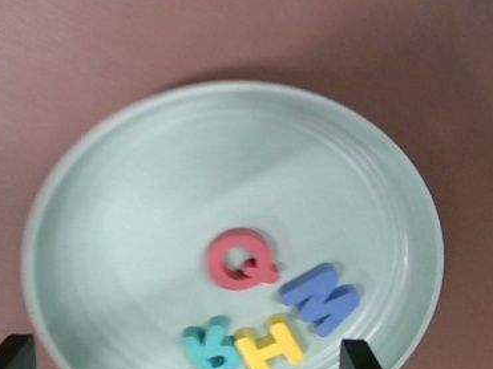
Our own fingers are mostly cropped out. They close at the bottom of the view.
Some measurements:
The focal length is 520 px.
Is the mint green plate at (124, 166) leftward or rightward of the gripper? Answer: Left, judging by the image.
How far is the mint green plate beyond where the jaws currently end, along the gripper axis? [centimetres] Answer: Estimated 8.9 cm.
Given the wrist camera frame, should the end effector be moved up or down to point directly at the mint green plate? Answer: Should be up.
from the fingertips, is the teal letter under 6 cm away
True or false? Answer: False.
